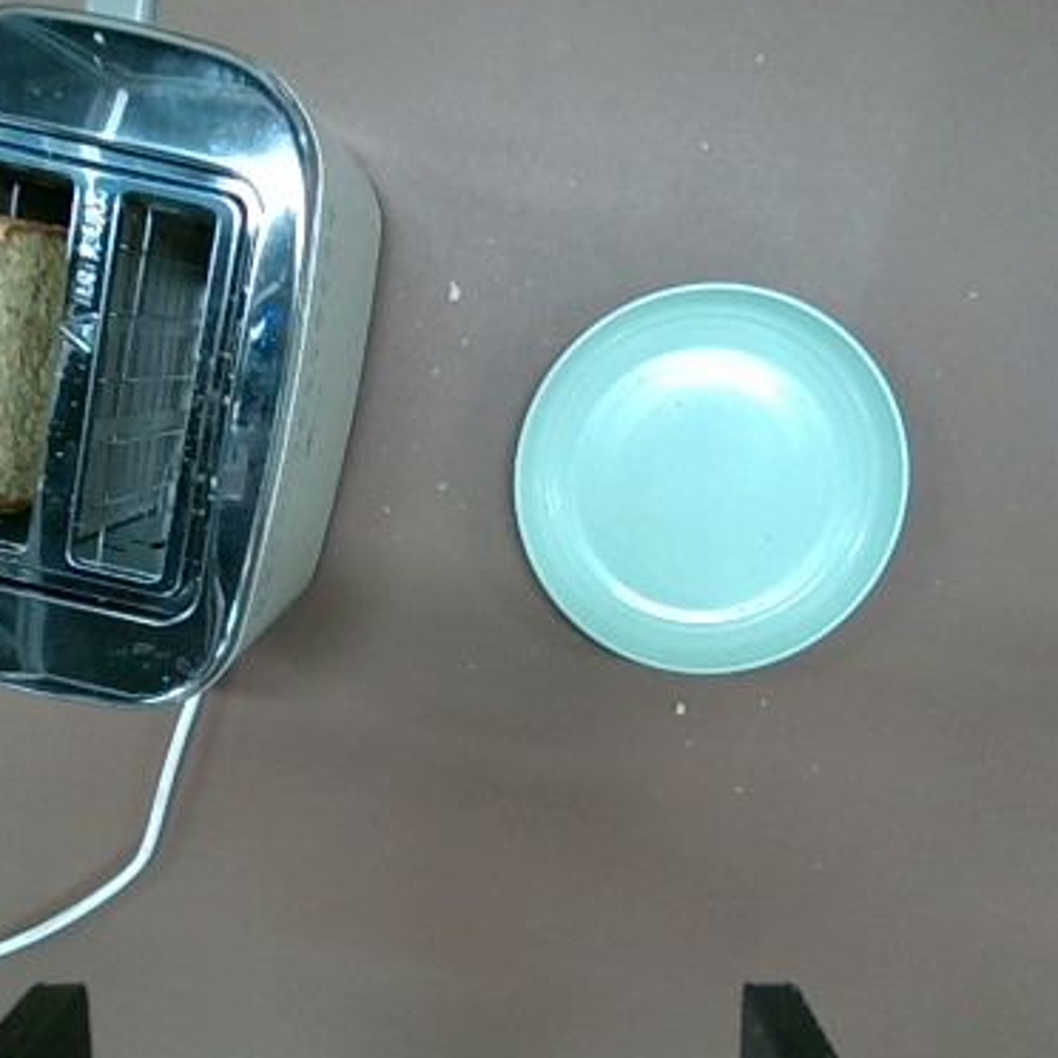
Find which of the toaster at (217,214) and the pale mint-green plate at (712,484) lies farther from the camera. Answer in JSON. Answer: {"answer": "pale mint-green plate"}
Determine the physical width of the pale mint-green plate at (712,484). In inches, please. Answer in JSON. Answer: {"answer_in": 7.8}
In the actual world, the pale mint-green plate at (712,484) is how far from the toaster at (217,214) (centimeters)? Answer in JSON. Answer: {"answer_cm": 29.3}
